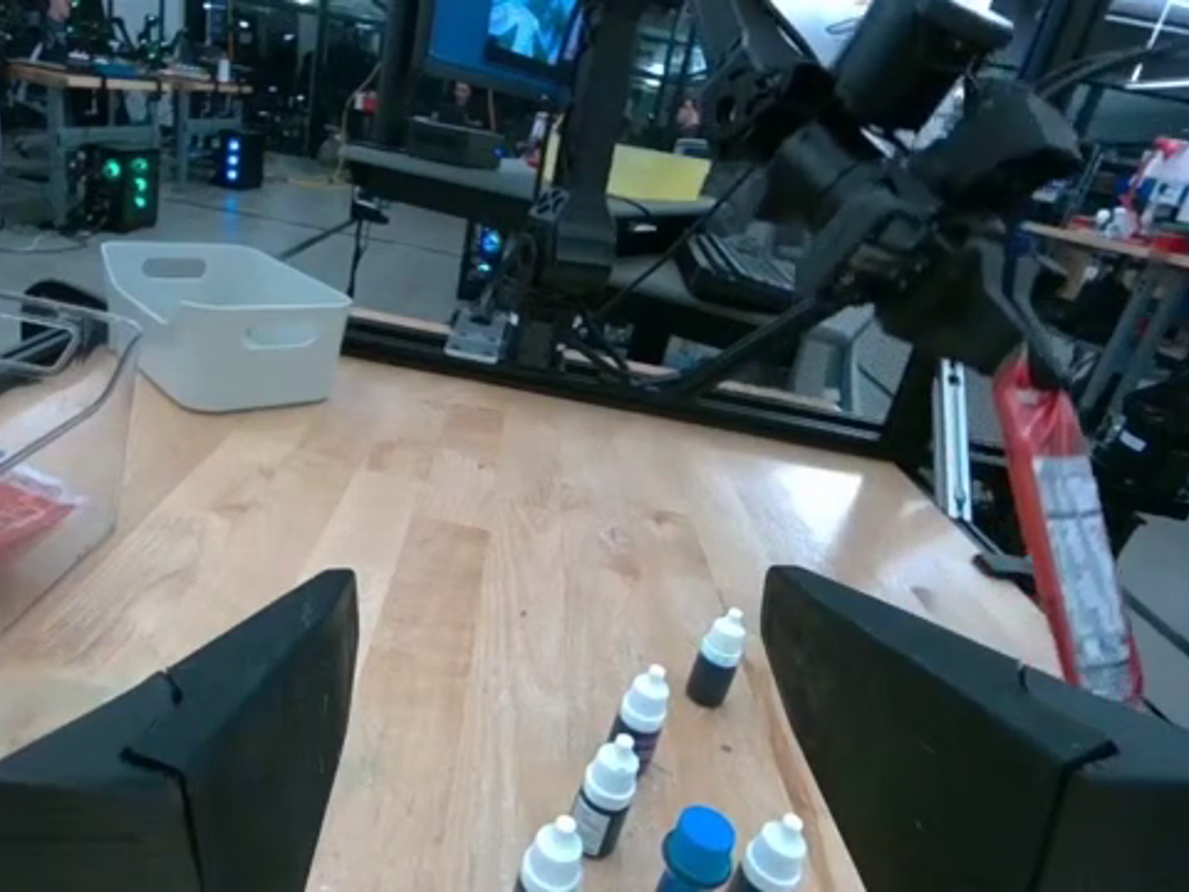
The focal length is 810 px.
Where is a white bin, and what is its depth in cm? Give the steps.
Position in the image: (239, 318)
Edges: (142, 325), (343, 331)
Span in the image = sqrt((343 - 142)^2 + (331 - 325)^2) = 201 px
Real span: about 14.7 cm
Distance from the camera = focal length * real span / span in the image = 810 * 14.7 / 201 = 59.2 cm
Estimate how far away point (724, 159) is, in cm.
51.3
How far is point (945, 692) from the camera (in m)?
0.070
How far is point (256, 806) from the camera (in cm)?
7.1
